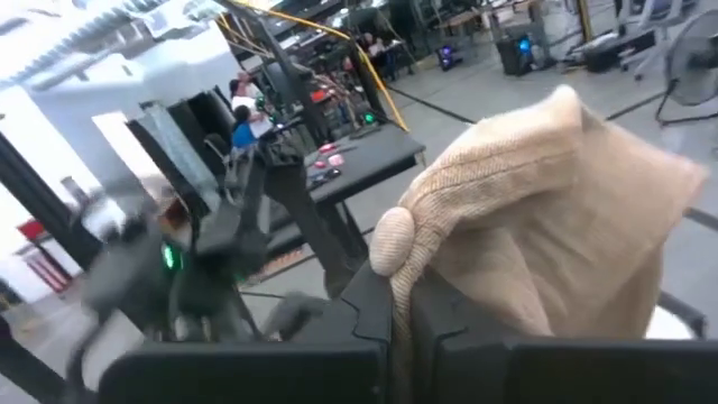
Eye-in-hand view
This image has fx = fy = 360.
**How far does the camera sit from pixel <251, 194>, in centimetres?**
Roughly 43.7 centimetres.

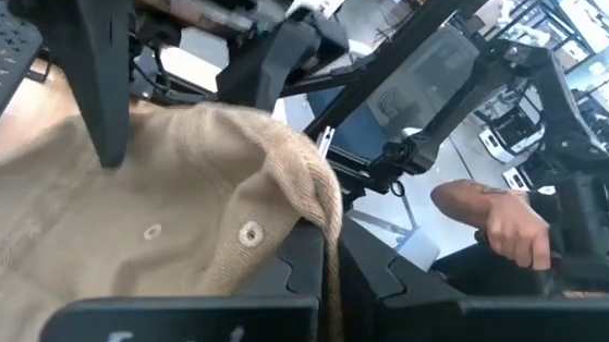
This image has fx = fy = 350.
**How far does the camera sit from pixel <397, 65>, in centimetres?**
Roughly 58.3 centimetres.

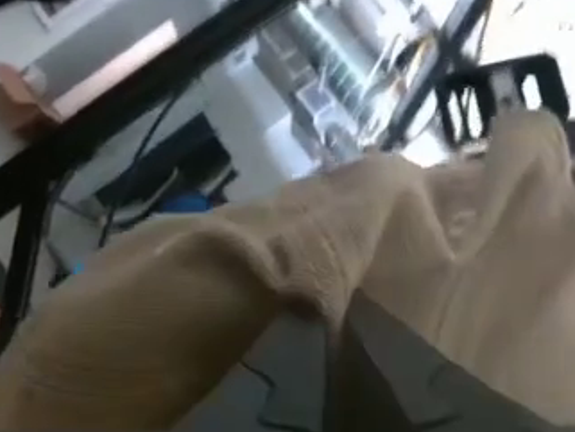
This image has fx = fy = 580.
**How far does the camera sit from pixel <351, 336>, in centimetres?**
Roughly 8.6 centimetres.

